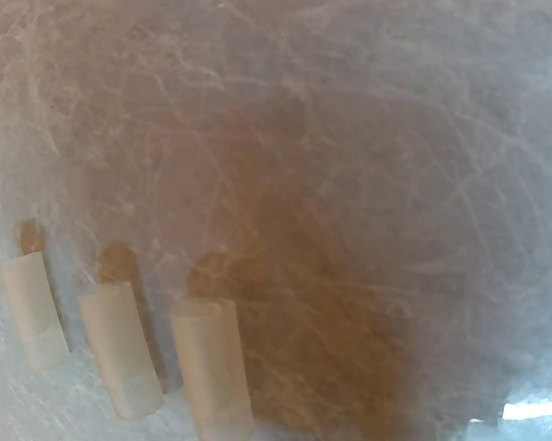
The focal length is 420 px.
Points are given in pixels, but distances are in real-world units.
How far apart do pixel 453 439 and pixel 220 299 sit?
67mm

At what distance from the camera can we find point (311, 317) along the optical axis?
92mm

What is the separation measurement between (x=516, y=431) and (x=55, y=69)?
16.2 centimetres

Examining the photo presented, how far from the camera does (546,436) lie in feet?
0.254

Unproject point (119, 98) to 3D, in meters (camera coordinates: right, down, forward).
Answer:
(-0.041, -0.032, 0.101)

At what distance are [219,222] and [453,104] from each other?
5.7cm

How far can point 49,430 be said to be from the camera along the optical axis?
13.7 centimetres

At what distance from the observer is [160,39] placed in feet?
0.311

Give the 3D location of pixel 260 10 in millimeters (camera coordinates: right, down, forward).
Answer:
(-4, -48, 86)

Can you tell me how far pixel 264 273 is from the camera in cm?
9.4

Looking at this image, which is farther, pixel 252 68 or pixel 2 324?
pixel 2 324

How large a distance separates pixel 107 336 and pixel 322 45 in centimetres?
8.6

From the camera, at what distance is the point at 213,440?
91 millimetres

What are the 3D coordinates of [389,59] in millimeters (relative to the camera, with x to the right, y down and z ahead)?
(22, -33, 79)

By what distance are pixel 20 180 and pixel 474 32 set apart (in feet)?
0.441

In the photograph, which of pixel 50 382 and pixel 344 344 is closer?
pixel 344 344

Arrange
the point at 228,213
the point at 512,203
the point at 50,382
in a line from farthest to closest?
the point at 50,382 > the point at 228,213 > the point at 512,203

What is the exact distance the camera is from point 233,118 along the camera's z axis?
0.300 ft

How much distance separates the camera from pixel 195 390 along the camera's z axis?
0.299ft

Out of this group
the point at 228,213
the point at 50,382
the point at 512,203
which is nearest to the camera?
the point at 512,203

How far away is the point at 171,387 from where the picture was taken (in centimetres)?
10.9

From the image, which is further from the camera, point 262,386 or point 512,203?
point 262,386

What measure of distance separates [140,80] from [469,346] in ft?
0.329
